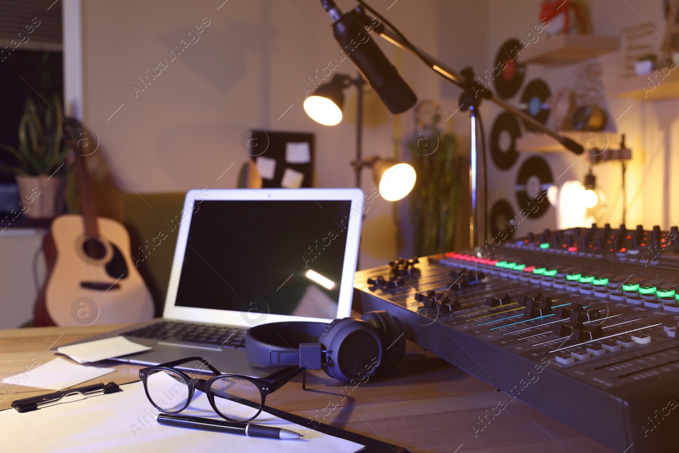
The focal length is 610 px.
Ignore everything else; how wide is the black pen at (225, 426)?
1.0 cm

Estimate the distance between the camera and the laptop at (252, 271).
87.2 cm

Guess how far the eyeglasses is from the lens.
65.5 cm

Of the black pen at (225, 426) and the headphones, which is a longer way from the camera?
the headphones

